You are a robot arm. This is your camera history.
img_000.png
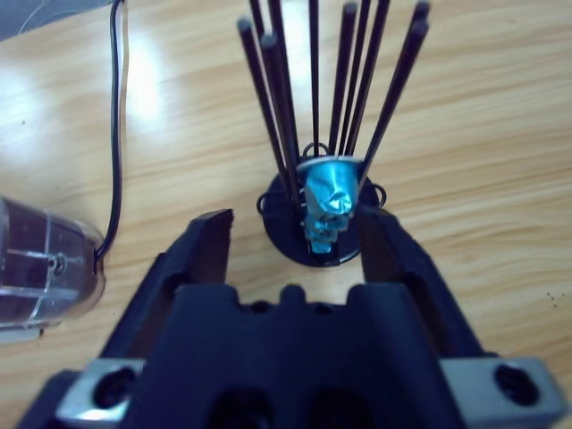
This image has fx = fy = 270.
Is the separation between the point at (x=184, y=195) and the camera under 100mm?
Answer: no
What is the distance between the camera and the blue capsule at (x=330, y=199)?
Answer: 120mm
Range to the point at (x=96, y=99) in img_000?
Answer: 314mm
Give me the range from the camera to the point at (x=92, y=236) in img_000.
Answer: 258mm
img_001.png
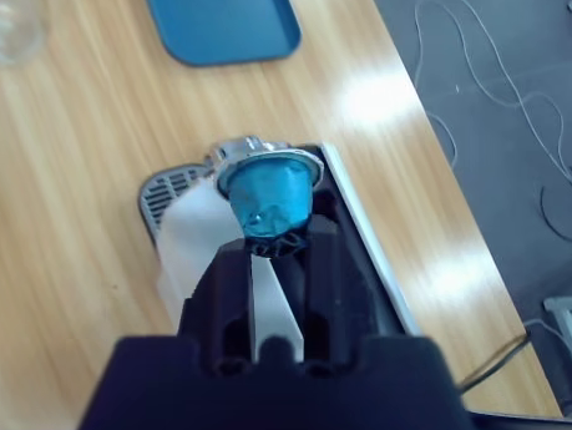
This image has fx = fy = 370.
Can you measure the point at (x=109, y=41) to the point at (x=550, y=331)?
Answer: 1908mm
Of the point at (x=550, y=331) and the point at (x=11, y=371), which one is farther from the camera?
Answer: the point at (x=550, y=331)
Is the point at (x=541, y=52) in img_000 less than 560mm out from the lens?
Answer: yes
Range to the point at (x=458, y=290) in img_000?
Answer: 231mm
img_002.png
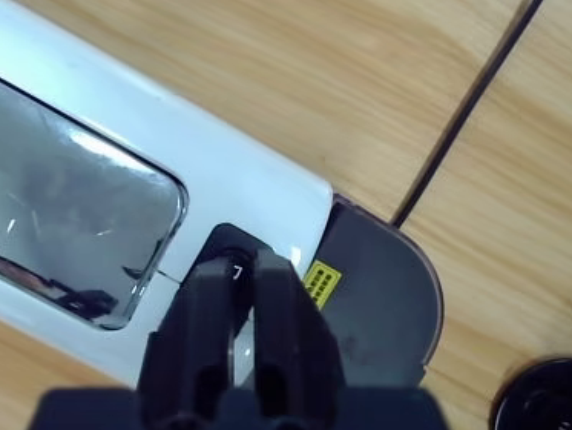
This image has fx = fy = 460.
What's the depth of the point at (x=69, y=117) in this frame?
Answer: 128mm
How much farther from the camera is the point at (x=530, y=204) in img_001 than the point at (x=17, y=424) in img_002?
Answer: 1421mm
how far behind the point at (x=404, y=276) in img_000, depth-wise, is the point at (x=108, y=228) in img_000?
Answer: 190mm
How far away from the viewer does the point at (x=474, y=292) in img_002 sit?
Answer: 367mm
